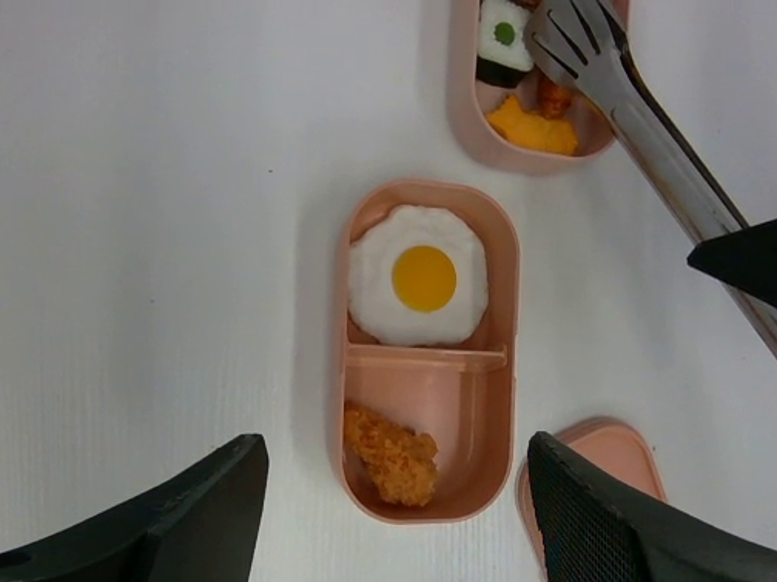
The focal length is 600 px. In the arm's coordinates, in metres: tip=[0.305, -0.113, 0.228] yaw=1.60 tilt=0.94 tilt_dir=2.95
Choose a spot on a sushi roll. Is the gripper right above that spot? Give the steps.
Sushi roll: pixel (506, 62)
Where the gripper would land: (294, 415)
Error right in the image ≈ 0.121 m
Error up in the image ≈ 0.211 m
Image right, in the arm's axes = (cos(yaw), sin(yaw)) = (cos(1.60), sin(1.60)) = (-0.029, 1.000)
Image up, in the arm's axes = (-sin(yaw), cos(yaw)) = (-1.000, -0.029)
Move = error right × image right + error up × image up = 0.121 × (-0.029, 1.000) + 0.211 × (-1.000, -0.029) = (-0.215, 0.115) m
New position = tip + move = (0.305, -0.113) + (-0.215, 0.115) = (0.090, 0.002) m
Distance to move = √((-0.215)² + 0.115²) = 0.244 m
Lined up (within 0.02 m)? 0.244 ≥ 0.02, so no
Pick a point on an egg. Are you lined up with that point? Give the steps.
Egg: pixel (420, 262)
Where the gripper would land: (294, 415)
Error right in the image ≈ 0.073 m
Error up in the image ≈ 0.090 m
Image right, in the arm's axes = (cos(yaw), sin(yaw)) = (cos(1.60), sin(1.60)) = (-0.029, 1.000)
Image up, in the arm's axes = (-sin(yaw), cos(yaw)) = (-1.000, -0.029)
Move = error right × image right + error up × image up = 0.073 × (-0.029, 1.000) + 0.090 × (-1.000, -0.029) = (-0.092, 0.070) m
New position = tip + move = (0.305, -0.113) + (-0.092, 0.070) = (0.213, -0.043) m
Distance to move = √((-0.092)² + 0.070²) = 0.116 m
Lined up (within 0.02 m)? 0.116 ≥ 0.02, so no
